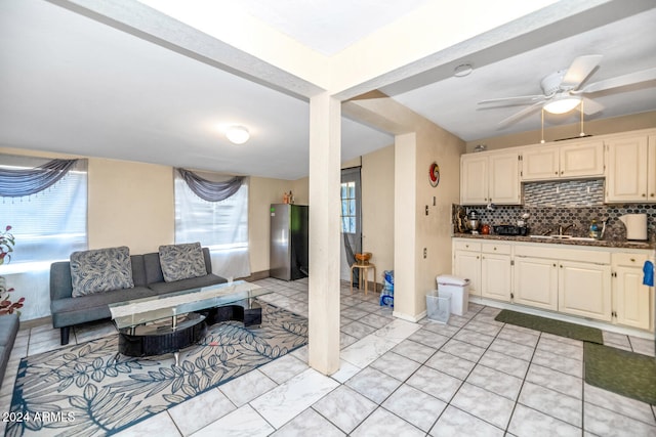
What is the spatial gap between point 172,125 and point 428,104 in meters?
2.78

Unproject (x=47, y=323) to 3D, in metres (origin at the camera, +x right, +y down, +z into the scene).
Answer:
(-3.35, 1.26, 3.29)

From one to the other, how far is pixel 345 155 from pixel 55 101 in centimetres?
349

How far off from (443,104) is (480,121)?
0.80 metres

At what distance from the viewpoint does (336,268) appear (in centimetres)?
224

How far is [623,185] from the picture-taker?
307 cm

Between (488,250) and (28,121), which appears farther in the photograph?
(488,250)

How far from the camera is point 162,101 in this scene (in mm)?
2510

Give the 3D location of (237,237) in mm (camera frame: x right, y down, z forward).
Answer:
(-1682, 361, 5109)

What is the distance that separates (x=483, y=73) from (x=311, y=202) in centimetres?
179

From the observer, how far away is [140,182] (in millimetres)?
4027

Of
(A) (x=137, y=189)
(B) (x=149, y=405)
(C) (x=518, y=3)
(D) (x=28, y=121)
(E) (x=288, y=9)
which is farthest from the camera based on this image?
(A) (x=137, y=189)

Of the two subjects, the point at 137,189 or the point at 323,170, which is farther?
the point at 137,189

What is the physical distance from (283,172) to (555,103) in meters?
4.06

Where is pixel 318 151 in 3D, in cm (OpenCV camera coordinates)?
(-8, -53, 221)

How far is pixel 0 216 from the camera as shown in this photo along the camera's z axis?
118 inches

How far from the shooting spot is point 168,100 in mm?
2504

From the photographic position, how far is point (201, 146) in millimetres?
3666

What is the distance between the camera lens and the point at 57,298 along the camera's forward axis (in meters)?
3.10

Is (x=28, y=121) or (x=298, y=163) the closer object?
(x=28, y=121)

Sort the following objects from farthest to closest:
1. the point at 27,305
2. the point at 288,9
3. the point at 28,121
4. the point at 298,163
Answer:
the point at 298,163 → the point at 27,305 → the point at 28,121 → the point at 288,9

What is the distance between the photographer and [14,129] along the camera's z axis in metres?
2.71

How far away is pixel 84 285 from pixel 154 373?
5.76 ft
